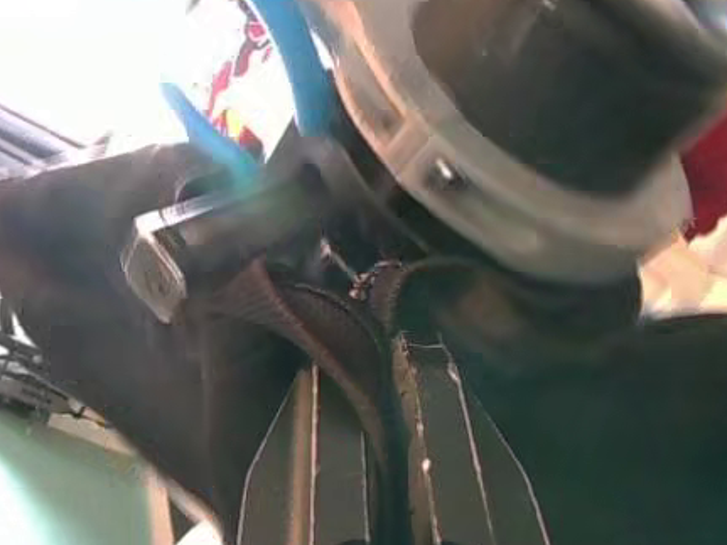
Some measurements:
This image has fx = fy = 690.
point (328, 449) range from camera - 7 centimeters
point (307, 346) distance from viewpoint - 8 centimeters
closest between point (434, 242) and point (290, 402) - point (290, 402)
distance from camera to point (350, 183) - 11 centimeters
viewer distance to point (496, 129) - 10 centimeters
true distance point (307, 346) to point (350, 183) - 4 centimeters
